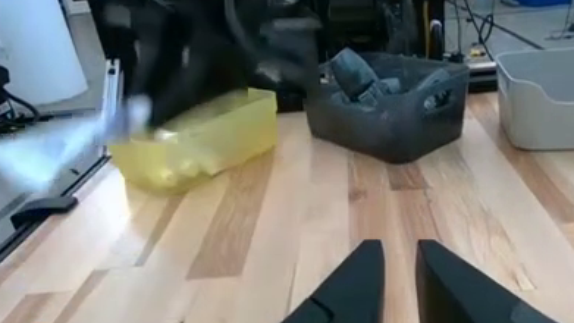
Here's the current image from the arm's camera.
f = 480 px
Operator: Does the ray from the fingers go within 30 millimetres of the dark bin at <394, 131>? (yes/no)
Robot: No
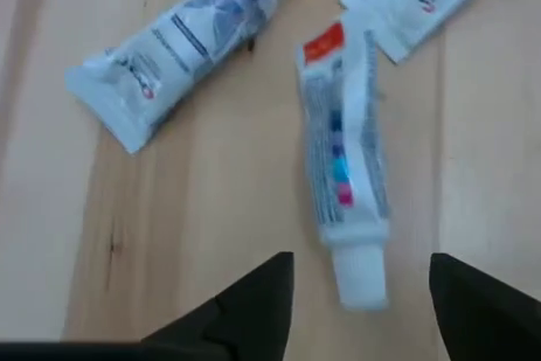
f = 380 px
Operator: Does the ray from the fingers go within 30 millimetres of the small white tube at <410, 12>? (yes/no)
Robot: No
